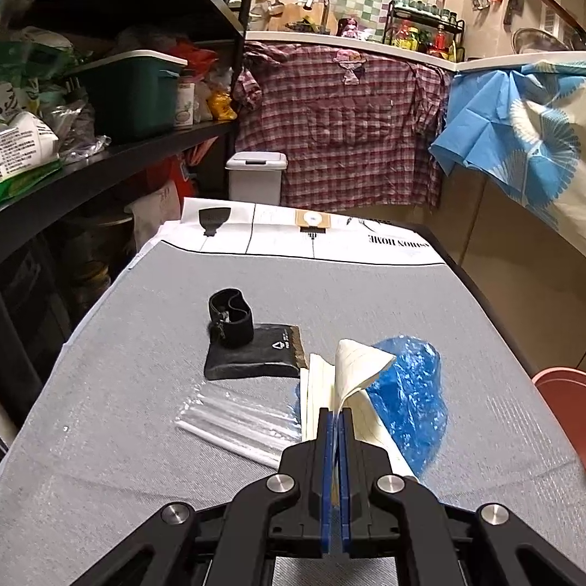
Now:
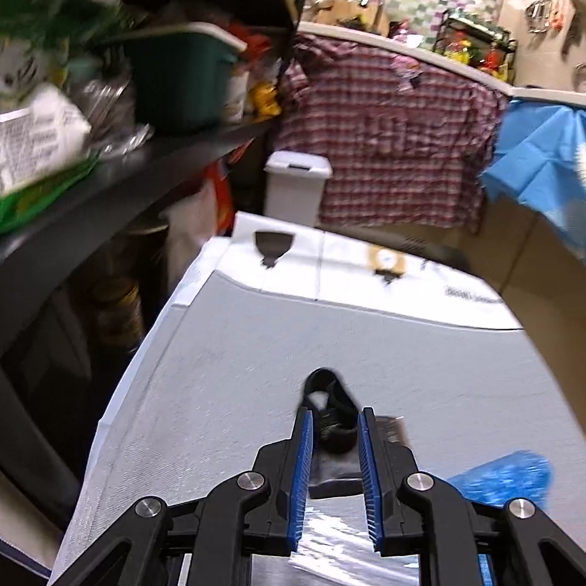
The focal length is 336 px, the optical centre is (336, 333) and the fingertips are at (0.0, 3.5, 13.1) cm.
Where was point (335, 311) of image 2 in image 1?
[263, 260]
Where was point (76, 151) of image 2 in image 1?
[48, 153]
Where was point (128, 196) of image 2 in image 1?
[89, 186]
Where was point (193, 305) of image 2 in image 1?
[140, 266]
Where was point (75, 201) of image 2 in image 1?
[49, 183]
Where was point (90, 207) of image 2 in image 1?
[59, 187]
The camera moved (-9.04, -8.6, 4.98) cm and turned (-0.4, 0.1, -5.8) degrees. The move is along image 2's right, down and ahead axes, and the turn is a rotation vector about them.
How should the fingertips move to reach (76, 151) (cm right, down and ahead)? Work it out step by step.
Match in image 1: (48, 153)
Lens distortion: too large to triangulate
Depth ≈ 16.1 cm
Right of the camera ≈ -18.9 cm
Down from the camera ≈ -13.2 cm
Offset = (right, down, depth) - fingertips = (-18.9, -13.2, 16.1) - (0.0, 3.5, 13.1) = (-18.9, -16.7, 3.0) cm
Between the fingers? no
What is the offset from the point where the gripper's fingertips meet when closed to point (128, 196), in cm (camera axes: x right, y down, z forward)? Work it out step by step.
Match in image 1: (89, 186)
Lens distortion: too large to triangulate
Depth ≈ 21.3 cm
Right of the camera ≈ -16.5 cm
Down from the camera ≈ -10.9 cm
Offset = (right, down, depth) - fingertips = (-16.5, -10.9, 21.3) - (0.0, 3.5, 13.1) = (-16.5, -14.4, 8.2) cm
Between the fingers? no
